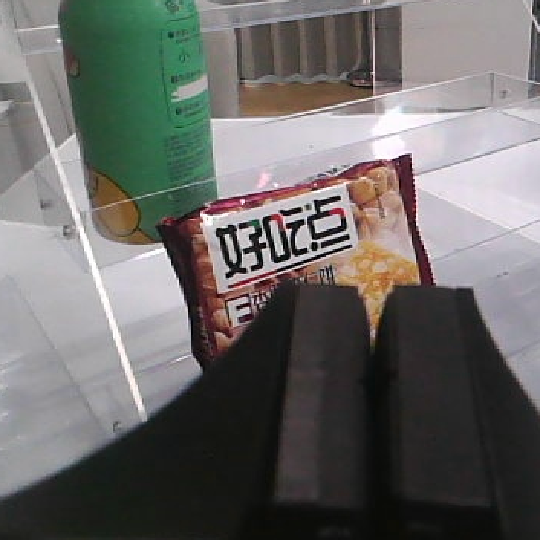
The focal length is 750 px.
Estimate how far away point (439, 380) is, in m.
0.09
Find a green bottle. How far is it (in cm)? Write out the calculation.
Location: (127, 17)
Edges: (64, 46), (200, 25)
Span in the image = √((200 − 64)² + (46 − 25)²) = 138 px
Physical span ≈ 6.3 cm
Depth = focal length × physical span ÷ span in the image = 750 × 6.3 ÷ 138 = 34.2 cm
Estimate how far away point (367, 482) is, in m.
0.07
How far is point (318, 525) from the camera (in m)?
0.07
